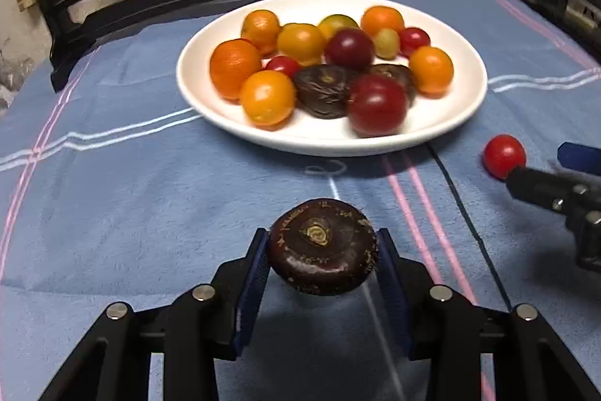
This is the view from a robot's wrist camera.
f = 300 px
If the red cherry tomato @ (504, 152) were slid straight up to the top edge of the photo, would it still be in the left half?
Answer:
No.
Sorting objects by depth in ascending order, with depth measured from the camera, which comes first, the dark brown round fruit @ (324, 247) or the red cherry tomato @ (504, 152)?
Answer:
The dark brown round fruit.
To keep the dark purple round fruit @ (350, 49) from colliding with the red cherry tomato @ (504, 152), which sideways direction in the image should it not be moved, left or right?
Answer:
Right.
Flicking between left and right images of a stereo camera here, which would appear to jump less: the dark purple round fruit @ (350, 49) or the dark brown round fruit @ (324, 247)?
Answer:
The dark purple round fruit.
